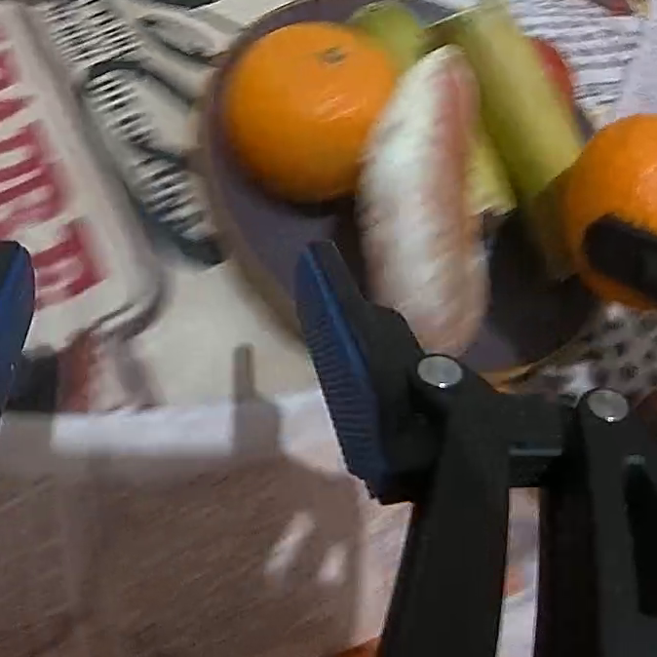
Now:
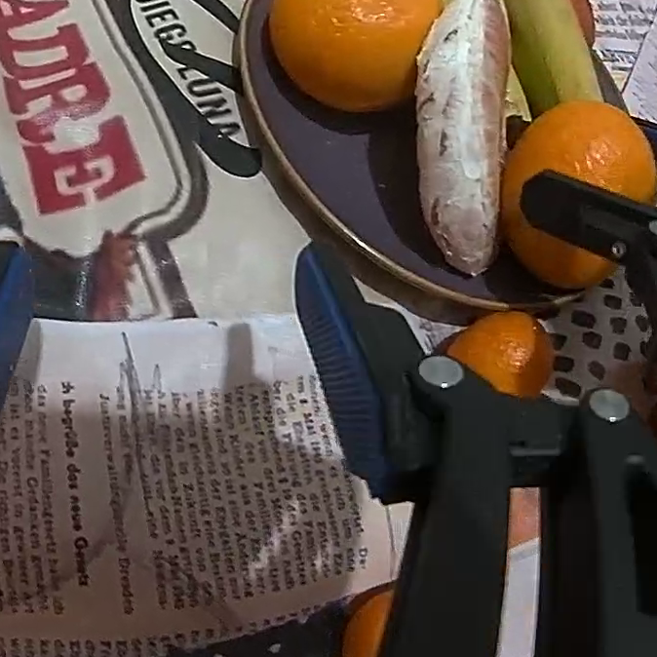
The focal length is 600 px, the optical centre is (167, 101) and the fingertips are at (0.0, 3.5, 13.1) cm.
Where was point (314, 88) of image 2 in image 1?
[271, 180]
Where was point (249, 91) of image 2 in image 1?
[213, 177]
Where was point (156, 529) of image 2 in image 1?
[133, 602]
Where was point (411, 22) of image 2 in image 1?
[364, 108]
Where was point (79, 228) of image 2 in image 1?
[44, 329]
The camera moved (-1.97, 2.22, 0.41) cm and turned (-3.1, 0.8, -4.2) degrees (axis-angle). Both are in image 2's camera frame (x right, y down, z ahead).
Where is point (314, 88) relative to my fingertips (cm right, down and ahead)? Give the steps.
Match in image 1: (271, 180)
Lens distortion: small
Without the rotation = (271, 180) rotated by (3.1, -0.8, 4.2) degrees = (257, 154)
Shift in y = 154 − 88 = 66 px
Pixels from centre = 154 − 101 = 53 px
Depth = (focal length × move down − pixels from centre × move ahead) / shift = (600 × 2.22 − 53 × 0.41) / 66 = (1332 − 21.73) / 66 = 1310.27 / 66 = 19.9 cm
Right of the camera ≈ 5.0 cm
Down from the camera ≈ -0.5 cm
From the fingertips = (right, down, depth) − fingertips = (5.0, -0.5, 19.9) − (0.0, 3.5, 13.1) = (5.0, -4.0, 6.8) cm
Between the fingers? no
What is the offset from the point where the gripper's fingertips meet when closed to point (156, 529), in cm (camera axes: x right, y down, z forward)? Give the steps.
Match in image 1: (133, 602)
Lens distortion: too large to triangulate
Depth ≈ 13.0 cm
Right of the camera ≈ -0.3 cm
Down from the camera ≈ 11.4 cm
From the fingertips = (right, down, depth) − fingertips = (-0.3, 11.4, 13.0) − (0.0, 3.5, 13.1) = (-0.3, 7.9, -0.1) cm
Between the fingers? no
